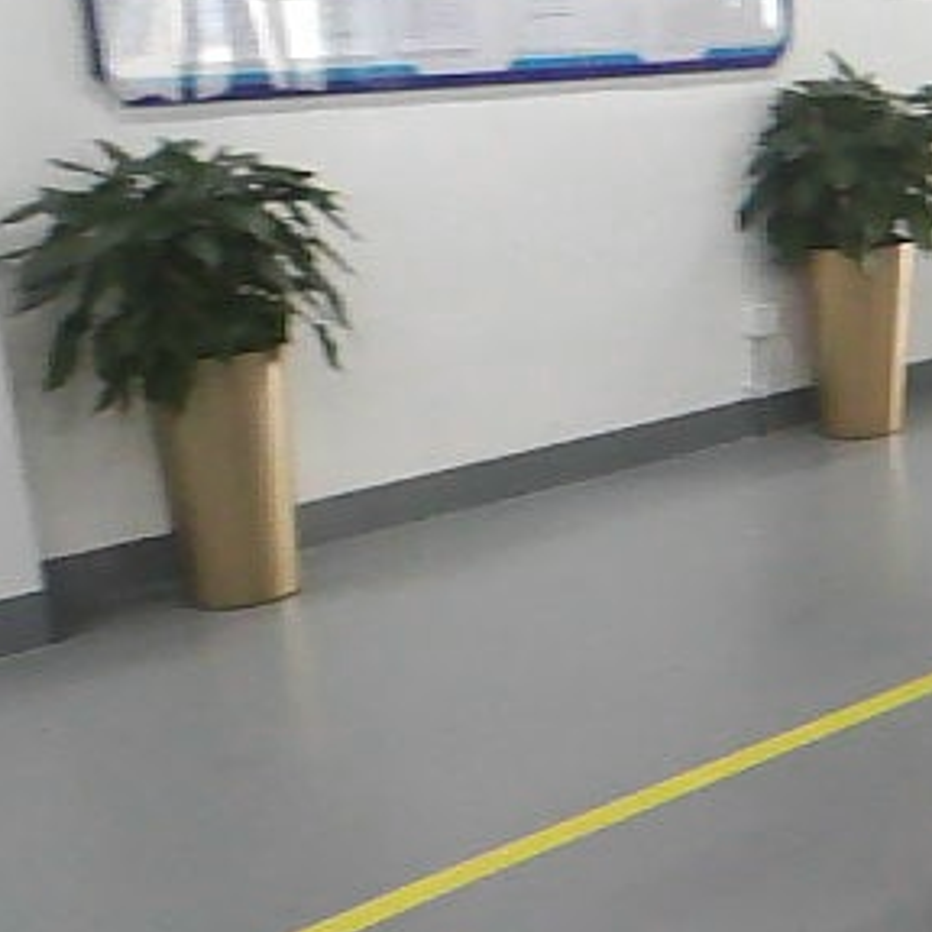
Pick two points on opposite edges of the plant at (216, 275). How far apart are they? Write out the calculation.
Actual span ≈ 62.1 cm
Endpoints: (17, 275), (334, 275)
Apparent span = 334 − 17 = 317 px
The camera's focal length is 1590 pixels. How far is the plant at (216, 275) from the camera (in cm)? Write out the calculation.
Distance = focal length × actual span / apparent span = 1590 × 62.1 / 317 = 311.5 cm
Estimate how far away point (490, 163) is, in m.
3.763
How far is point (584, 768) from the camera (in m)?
2.429
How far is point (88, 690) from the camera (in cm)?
293.0
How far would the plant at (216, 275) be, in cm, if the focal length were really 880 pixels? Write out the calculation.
Distance = focal length × actual span / apparent span = 880 × 62.1 / 317 = 172.4 cm
